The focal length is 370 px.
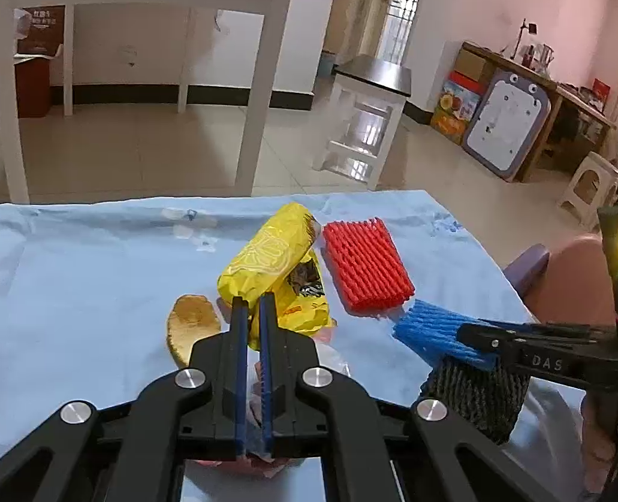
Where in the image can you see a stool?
[371,98]

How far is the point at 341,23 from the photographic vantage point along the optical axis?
10.056 feet

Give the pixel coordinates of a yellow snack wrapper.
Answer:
(275, 272)

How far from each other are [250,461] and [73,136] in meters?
1.611

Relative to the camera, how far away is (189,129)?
160.7cm

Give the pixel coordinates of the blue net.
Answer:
(437,332)

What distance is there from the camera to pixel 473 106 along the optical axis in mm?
2373

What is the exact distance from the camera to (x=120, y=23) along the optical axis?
138.7 centimetres

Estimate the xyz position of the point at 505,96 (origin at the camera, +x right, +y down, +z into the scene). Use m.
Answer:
(1.417, -1.018, 2.161)

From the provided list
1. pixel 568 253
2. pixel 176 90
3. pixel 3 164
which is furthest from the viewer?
pixel 176 90

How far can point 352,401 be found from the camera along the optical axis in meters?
0.077

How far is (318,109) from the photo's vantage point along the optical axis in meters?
2.268

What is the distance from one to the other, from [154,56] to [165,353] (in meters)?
1.864

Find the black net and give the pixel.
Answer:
(479, 395)

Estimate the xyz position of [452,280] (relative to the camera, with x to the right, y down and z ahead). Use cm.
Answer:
(15.2, 3.3, 36.8)

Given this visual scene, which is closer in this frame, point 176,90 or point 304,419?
point 304,419

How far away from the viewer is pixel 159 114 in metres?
1.655

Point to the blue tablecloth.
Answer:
[83,290]

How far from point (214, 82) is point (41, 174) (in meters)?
1.124

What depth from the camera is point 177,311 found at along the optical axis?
9.28 inches

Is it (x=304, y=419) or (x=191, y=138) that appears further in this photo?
(x=191, y=138)

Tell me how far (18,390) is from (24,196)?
77.4 centimetres
